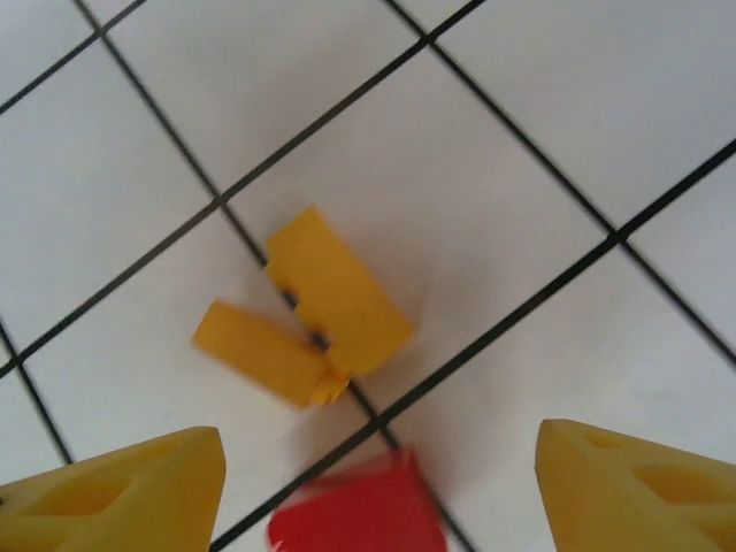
Query: What is the depth value of the yellow brick near (244, 339)?
Result: ~0.129 metres.
Query: How about the small orange plastic brick near (343, 305), does it exceed 0.05 metres across?
Result: Nope.
Query: Need depth of the small orange plastic brick near (343, 305) from the camera.
Result: ~0.126 metres.
